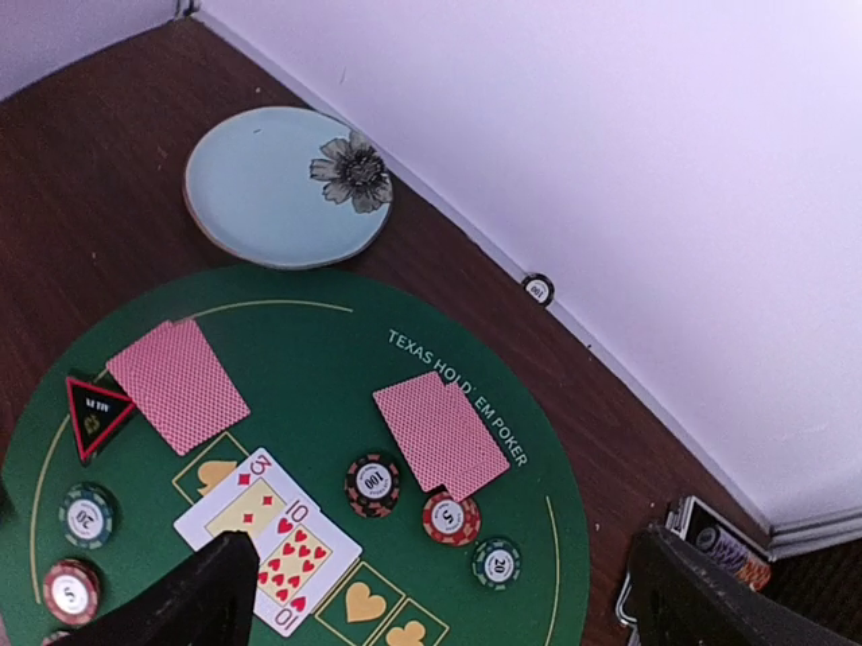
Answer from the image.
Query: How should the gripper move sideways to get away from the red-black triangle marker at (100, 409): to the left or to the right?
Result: Right.
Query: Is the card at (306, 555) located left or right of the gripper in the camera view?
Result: Left.
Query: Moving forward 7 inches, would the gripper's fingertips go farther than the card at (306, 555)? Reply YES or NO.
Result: YES.
